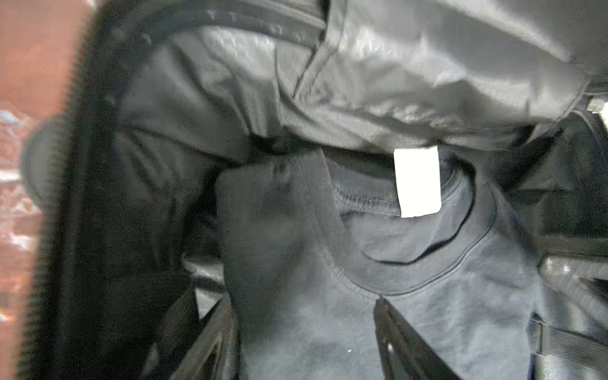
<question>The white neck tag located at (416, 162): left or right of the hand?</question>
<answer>right</answer>
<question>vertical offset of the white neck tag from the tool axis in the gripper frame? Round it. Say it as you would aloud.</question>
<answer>three centimetres up</answer>
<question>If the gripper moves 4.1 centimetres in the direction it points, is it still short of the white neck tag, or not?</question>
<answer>yes</answer>
